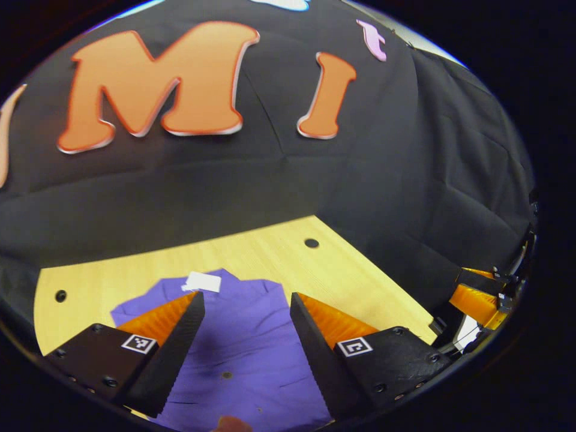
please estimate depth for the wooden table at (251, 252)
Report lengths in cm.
62.5
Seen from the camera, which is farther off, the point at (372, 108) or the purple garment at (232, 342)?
point at (372, 108)
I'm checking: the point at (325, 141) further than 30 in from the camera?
no
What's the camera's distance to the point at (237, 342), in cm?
31.2
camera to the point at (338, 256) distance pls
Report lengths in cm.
69.3
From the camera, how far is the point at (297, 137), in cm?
44.5
